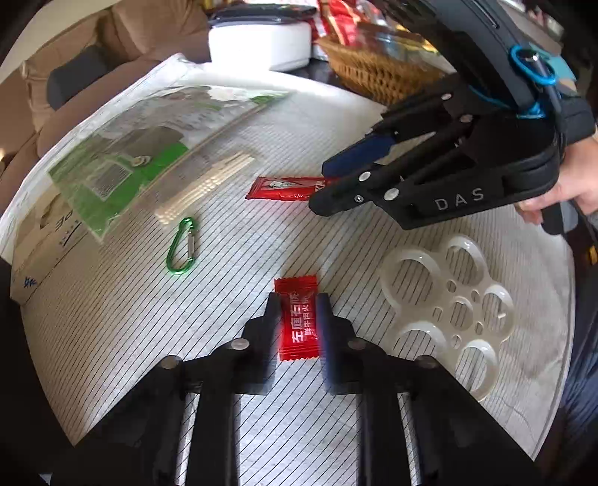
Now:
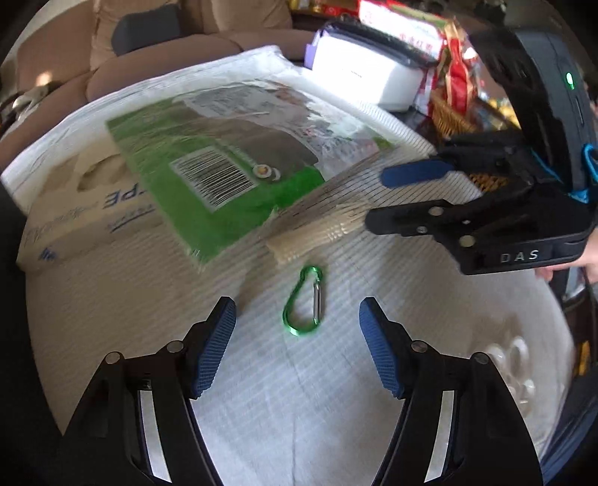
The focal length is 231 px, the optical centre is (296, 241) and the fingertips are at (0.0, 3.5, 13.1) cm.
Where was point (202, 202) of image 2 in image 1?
[98, 198]
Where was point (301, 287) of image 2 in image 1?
[180, 237]
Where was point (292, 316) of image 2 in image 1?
[173, 262]
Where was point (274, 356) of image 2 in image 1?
[162, 296]
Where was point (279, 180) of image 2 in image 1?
[149, 162]
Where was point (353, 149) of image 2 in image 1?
[222, 115]
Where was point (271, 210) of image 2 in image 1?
[140, 185]
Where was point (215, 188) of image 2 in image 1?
[106, 186]
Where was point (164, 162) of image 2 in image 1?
[81, 183]
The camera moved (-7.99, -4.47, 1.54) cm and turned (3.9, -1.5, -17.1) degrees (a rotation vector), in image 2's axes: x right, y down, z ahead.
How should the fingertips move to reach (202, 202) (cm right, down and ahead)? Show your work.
Same point in image 1: (98, 198)
Lens distortion: too large to triangulate
Depth ≈ 11.6 cm
Right of the camera ≈ -5.1 cm
Down from the camera ≈ -2.1 cm
Offset = (right, down, depth) − fingertips = (-5.1, -2.1, 11.6) − (0.0, 3.5, 13.1) = (-5.1, -5.6, -1.5) cm
Would closing now pinch that exact spot? no
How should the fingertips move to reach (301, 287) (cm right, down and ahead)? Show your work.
Same point in image 1: (180, 237)
Lens distortion: too large to triangulate
Depth ≈ 13.9 cm
Right of the camera = (x − centre x) × depth ÷ focal length = (301 − 296) × 13.9 ÷ 231 = 0.3 cm
Down from the camera = (y − centre y) × depth ÷ focal length = (287 − 241) × 13.9 ÷ 231 = 2.8 cm
Offset = (right, down, depth) − fingertips = (0.3, 2.8, 13.9) − (0.0, 3.5, 13.1) = (0.3, -0.7, 0.8) cm
Would closing now pinch that exact spot? maybe
